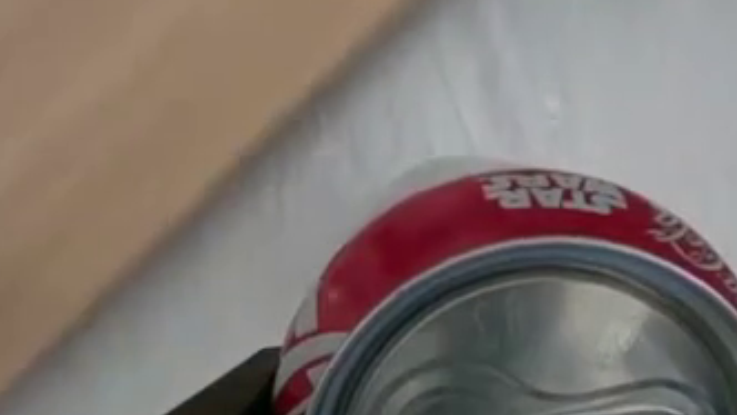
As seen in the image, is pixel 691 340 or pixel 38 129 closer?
pixel 691 340

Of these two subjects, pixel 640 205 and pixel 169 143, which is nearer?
pixel 640 205

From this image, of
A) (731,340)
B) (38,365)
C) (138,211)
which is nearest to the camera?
(731,340)

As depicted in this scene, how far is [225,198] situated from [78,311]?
73mm

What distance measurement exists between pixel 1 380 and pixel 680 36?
0.963ft

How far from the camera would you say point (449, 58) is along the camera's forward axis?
0.988 ft

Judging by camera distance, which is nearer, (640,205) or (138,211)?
(640,205)

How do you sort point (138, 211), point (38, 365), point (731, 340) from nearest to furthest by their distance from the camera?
point (731, 340)
point (138, 211)
point (38, 365)

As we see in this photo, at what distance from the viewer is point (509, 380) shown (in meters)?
0.08

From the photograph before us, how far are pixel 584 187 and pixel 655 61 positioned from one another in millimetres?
239

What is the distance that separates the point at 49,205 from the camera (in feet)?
0.83

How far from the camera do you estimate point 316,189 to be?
29.8cm

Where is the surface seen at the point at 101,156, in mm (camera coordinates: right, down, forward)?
(-89, -16, 254)

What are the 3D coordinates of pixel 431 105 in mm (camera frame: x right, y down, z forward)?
(27, -42, 300)

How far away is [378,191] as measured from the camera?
29.8 centimetres

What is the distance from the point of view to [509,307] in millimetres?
80

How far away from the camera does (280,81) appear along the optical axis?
254mm

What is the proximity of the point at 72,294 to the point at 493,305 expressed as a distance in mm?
206

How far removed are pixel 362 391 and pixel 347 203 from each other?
0.22 meters

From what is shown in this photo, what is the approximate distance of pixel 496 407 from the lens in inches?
3.15

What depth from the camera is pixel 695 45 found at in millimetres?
302

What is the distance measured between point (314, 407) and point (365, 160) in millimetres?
222

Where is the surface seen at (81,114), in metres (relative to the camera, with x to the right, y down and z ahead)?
(-0.095, -0.030, 0.255)
